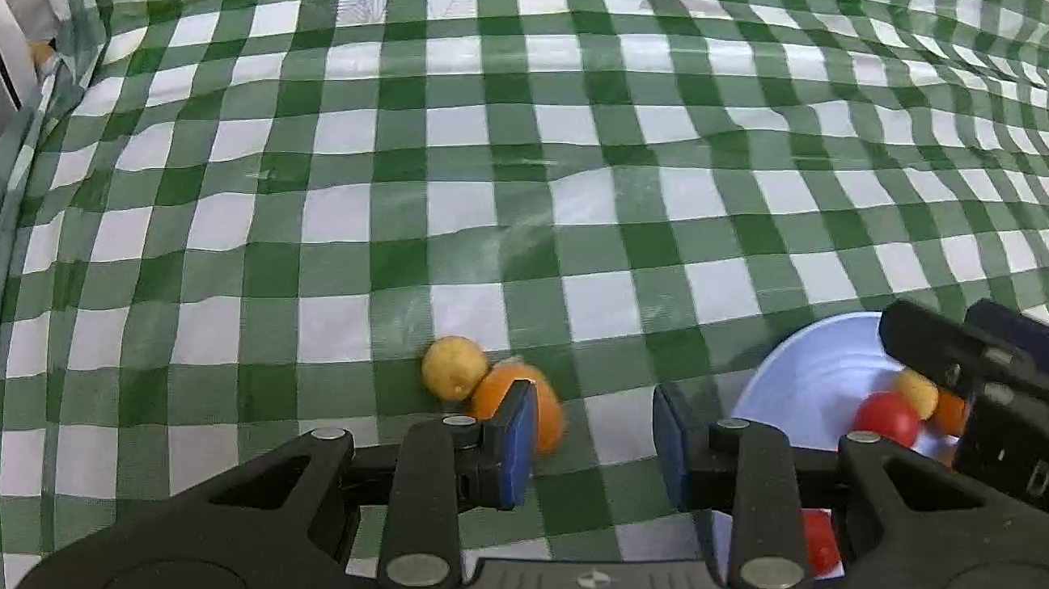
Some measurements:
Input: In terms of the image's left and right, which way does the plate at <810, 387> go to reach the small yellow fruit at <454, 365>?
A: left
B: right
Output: A: left
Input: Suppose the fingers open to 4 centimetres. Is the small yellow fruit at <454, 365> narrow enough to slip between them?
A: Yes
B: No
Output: A: Yes
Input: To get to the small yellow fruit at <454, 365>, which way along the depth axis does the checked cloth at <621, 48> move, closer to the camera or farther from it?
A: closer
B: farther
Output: A: closer
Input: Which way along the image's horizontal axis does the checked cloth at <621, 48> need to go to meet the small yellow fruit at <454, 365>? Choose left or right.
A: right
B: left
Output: B: left
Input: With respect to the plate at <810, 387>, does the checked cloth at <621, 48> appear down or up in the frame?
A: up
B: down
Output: A: up
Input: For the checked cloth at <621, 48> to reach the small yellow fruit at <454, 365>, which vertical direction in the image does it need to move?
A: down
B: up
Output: A: down
